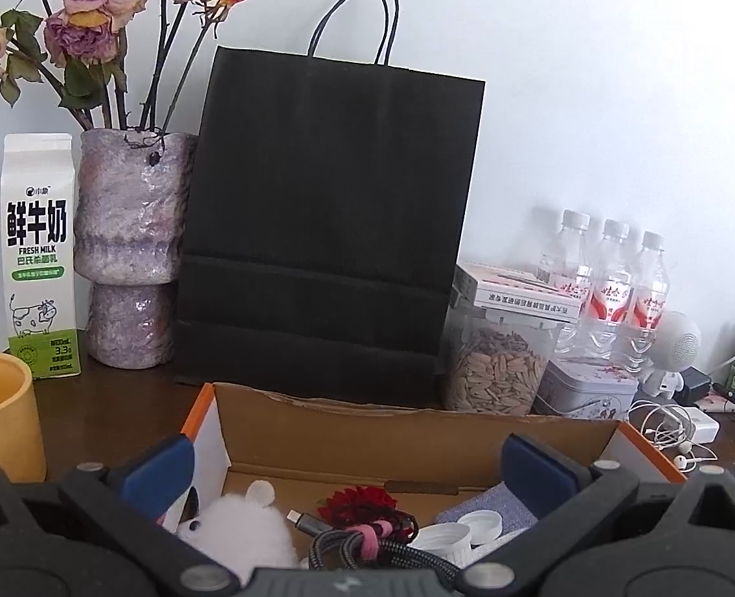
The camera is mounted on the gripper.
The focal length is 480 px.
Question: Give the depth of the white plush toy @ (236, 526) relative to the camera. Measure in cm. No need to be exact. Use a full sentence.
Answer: The estimated depth of the white plush toy @ (236, 526) from the camera is 20 centimetres.

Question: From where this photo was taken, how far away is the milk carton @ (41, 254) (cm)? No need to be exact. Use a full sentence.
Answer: The depth at the milk carton @ (41, 254) is 37 centimetres.

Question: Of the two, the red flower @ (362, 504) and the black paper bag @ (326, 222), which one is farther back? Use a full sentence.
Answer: Between the red flower @ (362, 504) and the black paper bag @ (326, 222), the object deeper in the scene is the black paper bag.

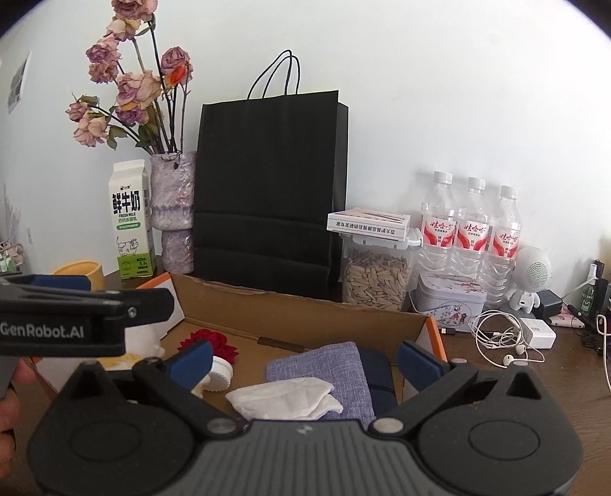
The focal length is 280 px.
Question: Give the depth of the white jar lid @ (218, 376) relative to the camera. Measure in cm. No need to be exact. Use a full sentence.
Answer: The estimated depth of the white jar lid @ (218, 376) from the camera is 24 centimetres.

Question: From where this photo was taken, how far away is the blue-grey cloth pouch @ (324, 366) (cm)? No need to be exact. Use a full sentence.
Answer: The depth at the blue-grey cloth pouch @ (324, 366) is 26 centimetres.

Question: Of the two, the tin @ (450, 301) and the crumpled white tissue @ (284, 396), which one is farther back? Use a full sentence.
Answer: Between the tin @ (450, 301) and the crumpled white tissue @ (284, 396), the object deeper in the scene is the tin.

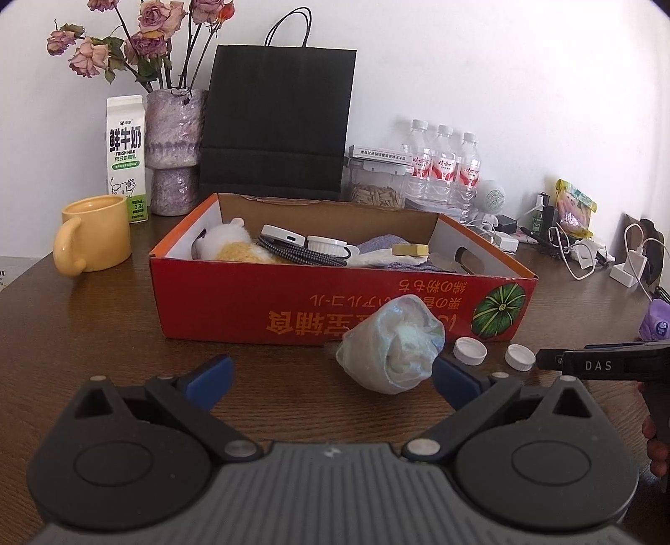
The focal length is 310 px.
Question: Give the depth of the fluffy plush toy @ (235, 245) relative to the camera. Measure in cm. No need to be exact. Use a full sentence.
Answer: The estimated depth of the fluffy plush toy @ (235, 245) from the camera is 26 centimetres.

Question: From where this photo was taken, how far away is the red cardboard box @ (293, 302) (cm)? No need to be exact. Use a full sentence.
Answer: The depth at the red cardboard box @ (293, 302) is 22 centimetres.

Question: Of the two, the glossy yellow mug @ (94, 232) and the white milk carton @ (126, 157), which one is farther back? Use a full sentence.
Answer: Between the glossy yellow mug @ (94, 232) and the white milk carton @ (126, 157), the object deeper in the scene is the white milk carton.

